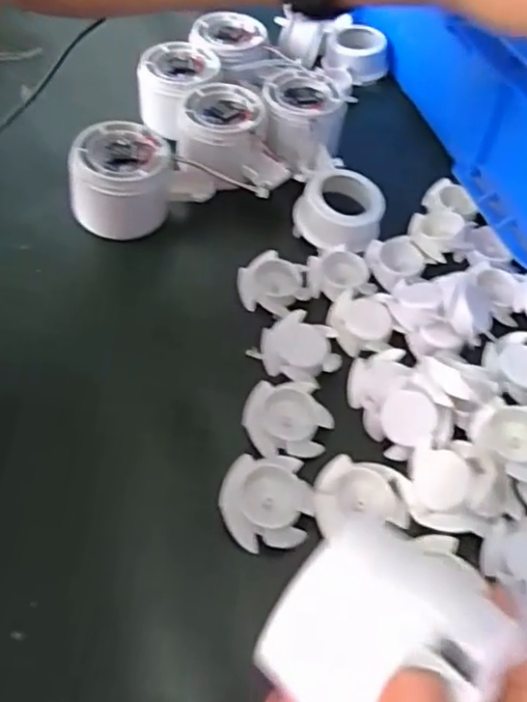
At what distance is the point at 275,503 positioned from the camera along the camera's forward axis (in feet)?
1.04

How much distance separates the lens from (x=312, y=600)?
18.7 cm

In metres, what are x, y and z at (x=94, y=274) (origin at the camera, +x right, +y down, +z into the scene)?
(-0.103, -0.050, 0.398)

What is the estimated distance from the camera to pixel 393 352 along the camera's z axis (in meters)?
0.36

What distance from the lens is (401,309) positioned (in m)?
0.37

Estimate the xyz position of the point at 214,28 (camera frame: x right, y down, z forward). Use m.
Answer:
(-0.038, -0.252, 0.468)

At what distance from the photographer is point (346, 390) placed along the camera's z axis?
354 mm

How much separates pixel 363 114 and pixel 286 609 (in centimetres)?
44.2

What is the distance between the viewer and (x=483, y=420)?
340 mm

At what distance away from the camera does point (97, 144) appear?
0.38m

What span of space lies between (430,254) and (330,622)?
26.9cm

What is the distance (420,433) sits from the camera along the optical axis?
32.4 cm

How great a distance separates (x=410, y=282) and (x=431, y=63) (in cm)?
20.8

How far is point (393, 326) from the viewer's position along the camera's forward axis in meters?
0.37

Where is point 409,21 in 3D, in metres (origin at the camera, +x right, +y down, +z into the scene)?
(0.119, -0.269, 0.488)

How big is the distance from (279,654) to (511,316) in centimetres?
25.5
